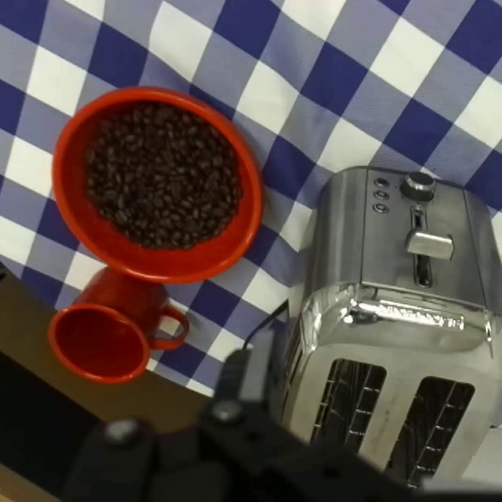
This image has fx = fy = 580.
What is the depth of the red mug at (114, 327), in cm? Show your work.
Actual size ≈ 9.1 cm
Endpoints: (85, 287), (144, 369)
Size in pixels = √((144 - 85)² + (369 - 287)²) = 101 px
Distance from the camera = focal length × actual size / size in pixels = 580 × 9.1 / 101 = 52.3 cm
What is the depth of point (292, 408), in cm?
40.1
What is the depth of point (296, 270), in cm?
49.6
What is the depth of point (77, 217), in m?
0.474
